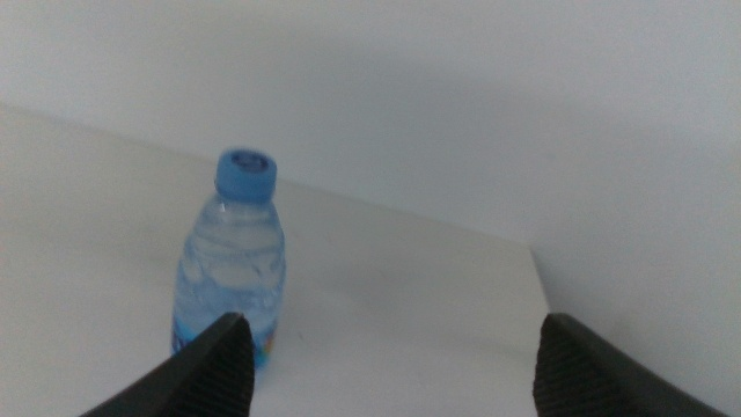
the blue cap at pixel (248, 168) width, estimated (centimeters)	3
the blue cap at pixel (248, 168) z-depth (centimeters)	29
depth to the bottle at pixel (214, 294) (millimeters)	310
